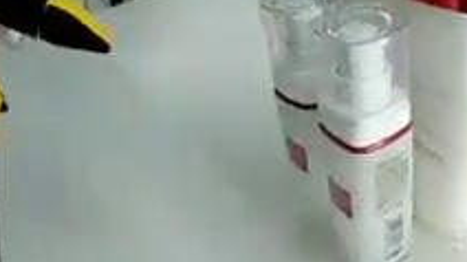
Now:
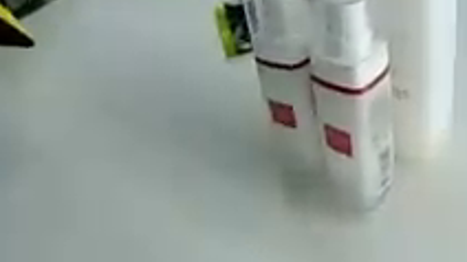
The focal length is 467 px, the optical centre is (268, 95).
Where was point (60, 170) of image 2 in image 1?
[98, 160]
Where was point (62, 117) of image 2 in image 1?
[120, 108]
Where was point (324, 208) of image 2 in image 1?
out of view
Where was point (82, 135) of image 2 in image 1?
[131, 130]
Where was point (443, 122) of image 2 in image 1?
out of view
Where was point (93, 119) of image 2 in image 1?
[146, 116]
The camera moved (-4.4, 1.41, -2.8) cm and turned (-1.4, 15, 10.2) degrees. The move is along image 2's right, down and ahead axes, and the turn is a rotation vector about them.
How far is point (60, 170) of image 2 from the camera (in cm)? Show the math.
In image 1: (98, 160)
Lens distortion: too large to triangulate
Depth ≈ 31.1 cm
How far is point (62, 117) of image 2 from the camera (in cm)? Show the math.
In image 1: (120, 108)
Lens distortion: too large to triangulate
Depth ≈ 36.7 cm
